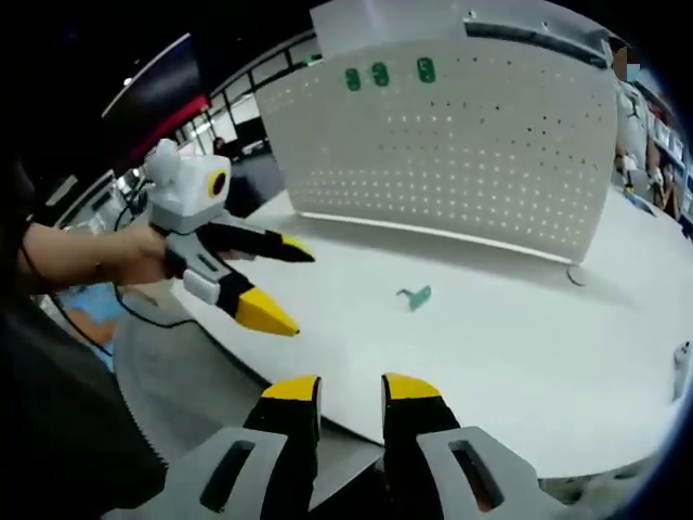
Tell me how far into the scene the spot at pixel (x=214, y=256) sits, measured from the camera. Answer in centimetres. Leave out the unit.
16.5

So how far away from us is the spot at pixel (x=473, y=202) in this picture? Answer in centimetres. Leave out the unit.
35.3

I'm wondering how far the spot at pixel (x=387, y=213) is from the spot at pixel (x=288, y=321). Answer in centimetres. Leave out the unit.
37.4

Distance, the spot at pixel (x=482, y=280) to the spot at pixel (x=214, y=256)? Answer in centimetres. Leave out the unit.
36.7

Tell me how far into the scene the spot at pixel (x=288, y=321) sits, measured from the camera. Answer in centimetres. Leave out the unit.
15.6

